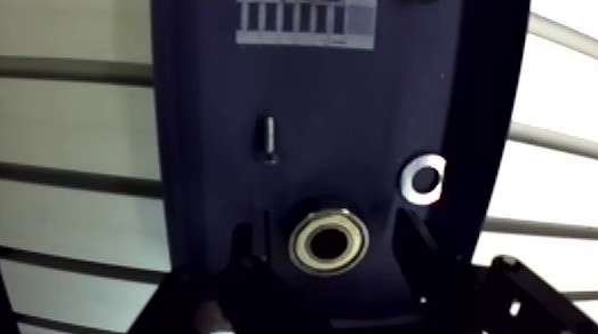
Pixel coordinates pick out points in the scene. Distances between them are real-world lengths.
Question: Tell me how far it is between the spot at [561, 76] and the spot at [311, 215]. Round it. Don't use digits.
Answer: thirteen centimetres

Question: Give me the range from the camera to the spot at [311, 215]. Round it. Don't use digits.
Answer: eighteen centimetres

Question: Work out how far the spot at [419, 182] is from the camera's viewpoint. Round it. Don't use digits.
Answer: eighteen centimetres

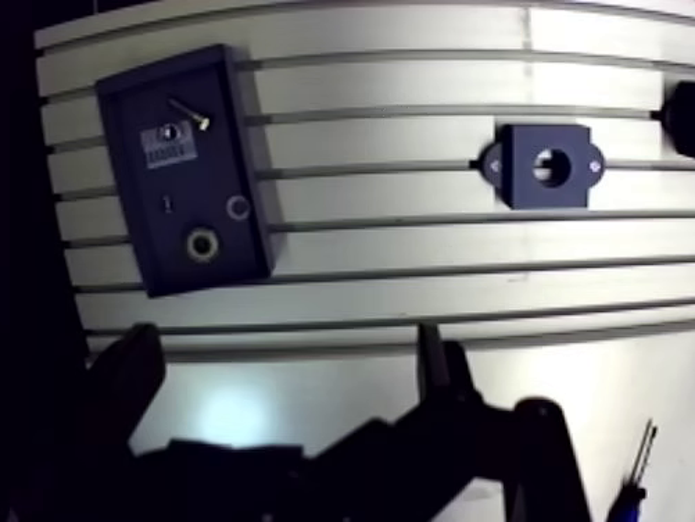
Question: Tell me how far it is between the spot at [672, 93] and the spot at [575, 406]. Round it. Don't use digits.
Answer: thirty-five centimetres

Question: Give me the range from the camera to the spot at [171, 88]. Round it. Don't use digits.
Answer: forty-four centimetres

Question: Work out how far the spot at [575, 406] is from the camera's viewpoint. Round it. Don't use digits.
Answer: fifty-three centimetres

